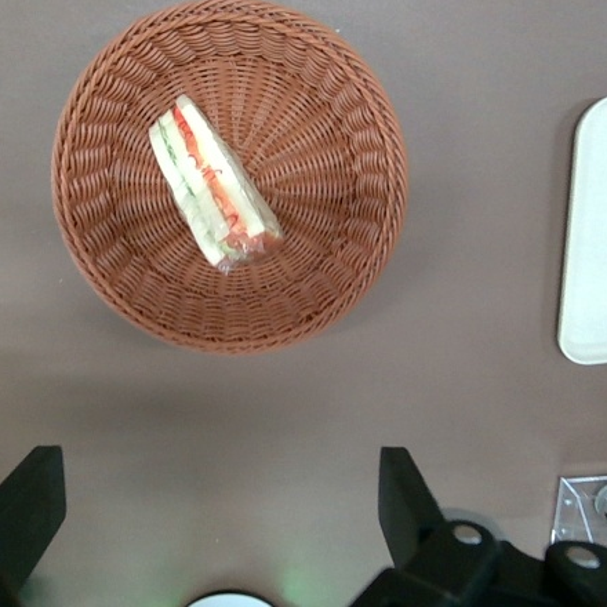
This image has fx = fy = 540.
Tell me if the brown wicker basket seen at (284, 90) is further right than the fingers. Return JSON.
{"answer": true}

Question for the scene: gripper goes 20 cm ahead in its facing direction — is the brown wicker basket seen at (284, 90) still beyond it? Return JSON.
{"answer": true}

